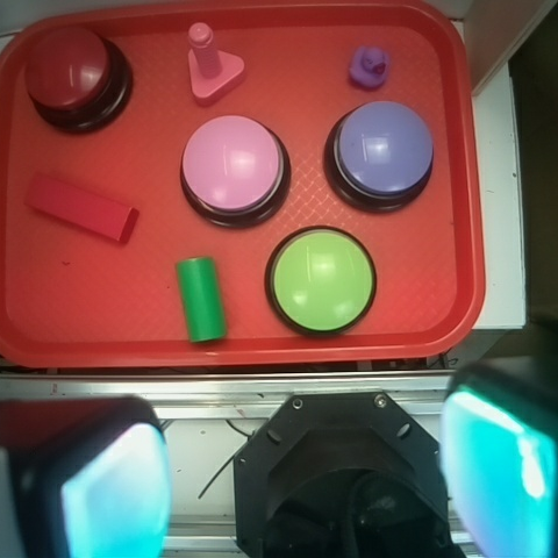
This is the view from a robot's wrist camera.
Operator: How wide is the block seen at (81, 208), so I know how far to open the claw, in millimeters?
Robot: 29 millimeters.
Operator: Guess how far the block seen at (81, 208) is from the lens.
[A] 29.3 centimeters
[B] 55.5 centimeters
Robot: [A]
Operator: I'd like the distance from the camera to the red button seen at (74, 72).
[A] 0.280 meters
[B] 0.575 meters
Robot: [A]
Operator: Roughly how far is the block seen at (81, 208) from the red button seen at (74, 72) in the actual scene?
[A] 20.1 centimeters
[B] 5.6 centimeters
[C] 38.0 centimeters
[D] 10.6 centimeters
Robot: [D]
